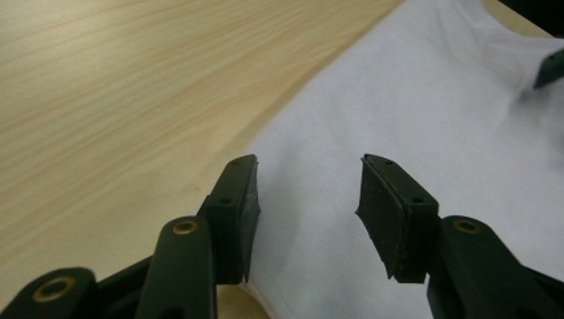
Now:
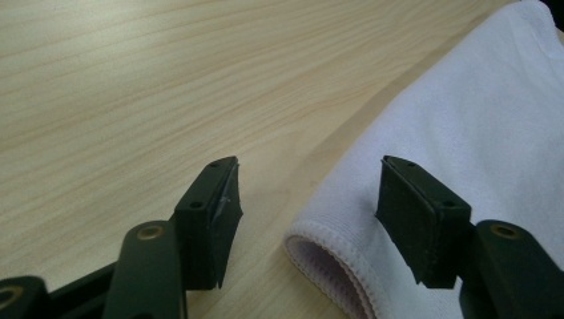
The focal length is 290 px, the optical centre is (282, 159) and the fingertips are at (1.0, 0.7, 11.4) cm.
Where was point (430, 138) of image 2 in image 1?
[339, 120]
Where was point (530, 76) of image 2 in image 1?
[451, 44]
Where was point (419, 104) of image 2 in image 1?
[327, 87]
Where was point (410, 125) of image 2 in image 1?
[318, 109]
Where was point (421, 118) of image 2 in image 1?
[329, 102]
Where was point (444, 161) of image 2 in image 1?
[355, 142]
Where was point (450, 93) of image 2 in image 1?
[361, 73]
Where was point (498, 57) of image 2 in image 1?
[418, 30]
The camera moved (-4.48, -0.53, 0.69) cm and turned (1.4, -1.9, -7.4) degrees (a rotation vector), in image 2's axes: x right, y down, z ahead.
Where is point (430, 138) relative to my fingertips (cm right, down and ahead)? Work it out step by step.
Match in image 1: (339, 120)
Lens distortion: small
Corrected for the turn = (339, 120) rotated by (-1.4, 1.9, 7.4) degrees = (353, 135)
Parallax in x = 353 - 430 = -77 px
Pixels from centre = 353 - 282 = 71 px
Depth = (focal length * move right - pixels from centre * move ahead) / parallax = (290 * (-4.48) - 71 * 0.69) / (-77) = (-1299.2 - 48.99) / (-77) = -1348.19 / (-77) = 17.5 cm
Right of the camera = (x - centre x) * depth / focal length = (430 - 282) * 17.5 / 290 = 8.9 cm
Down from the camera = (y - centre y) * depth / focal length = (138 - 159) * 17.5 / 290 = -1.3 cm
From the fingertips = (right, down, depth) - fingertips = (8.9, -1.3, 17.5) - (1.0, 0.7, 11.4) = (7.9, -2.0, 6.1) cm
Between the fingers? no
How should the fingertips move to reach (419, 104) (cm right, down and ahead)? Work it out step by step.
Match in image 1: (327, 87)
Lens distortion: small
Corrected for the turn = (327, 87) rotated by (-1.4, 1.9, 7.4) degrees = (345, 101)
Parallax in x = 345 - 419 = -74 px
Pixels from centre = 345 - 282 = 63 px
Depth = (focal length * move right - pixels from centre * move ahead) / parallax = (290 * (-4.48) - 63 * 0.69) / (-74) = (-1299.2 - 43.47) / (-74) = -1342.67 / (-74) = 18.1 cm
Right of the camera = (x - centre x) * depth / focal length = (419 - 282) * 18.1 / 290 = 8.6 cm
Down from the camera = (y - centre y) * depth / focal length = (104 - 159) * 18.1 / 290 = -3.4 cm
From the fingertips = (right, down, depth) - fingertips = (8.6, -3.4, 18.1) - (1.0, 0.7, 11.4) = (7.6, -4.1, 6.7) cm
Between the fingers? no
